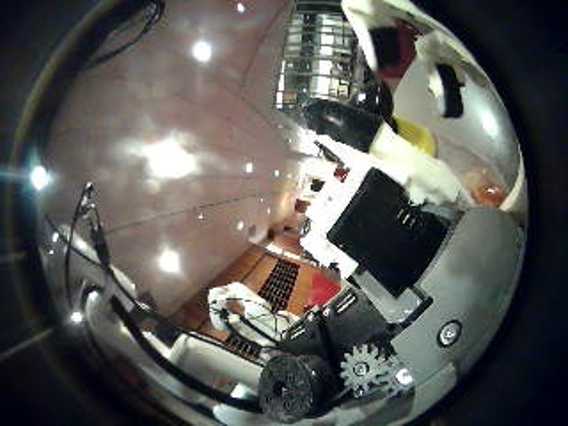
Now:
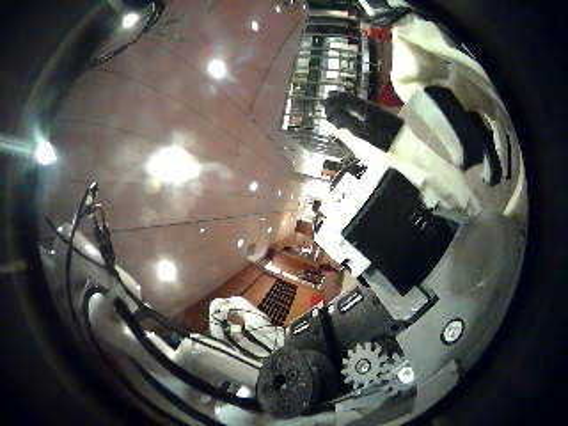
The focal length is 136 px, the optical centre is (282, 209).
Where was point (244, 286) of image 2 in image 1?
[246, 269]
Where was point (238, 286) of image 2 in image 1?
[240, 269]
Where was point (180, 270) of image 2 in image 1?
[181, 260]
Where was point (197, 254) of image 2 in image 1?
[199, 241]
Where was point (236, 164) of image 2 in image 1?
[231, 147]
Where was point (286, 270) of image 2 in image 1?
[288, 250]
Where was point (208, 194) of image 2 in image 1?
[206, 181]
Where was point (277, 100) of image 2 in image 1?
[269, 78]
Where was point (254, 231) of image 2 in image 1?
[254, 213]
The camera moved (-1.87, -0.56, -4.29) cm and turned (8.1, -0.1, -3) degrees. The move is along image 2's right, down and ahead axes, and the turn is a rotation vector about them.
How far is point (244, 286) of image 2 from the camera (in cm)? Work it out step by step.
In image 1: (246, 269)
Lens distortion: too large to triangulate
Estimated depth ≈ 306.3 cm
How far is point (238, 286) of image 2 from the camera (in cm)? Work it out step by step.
In image 1: (240, 269)
Lens distortion: too large to triangulate
Estimated depth ≈ 301.3 cm
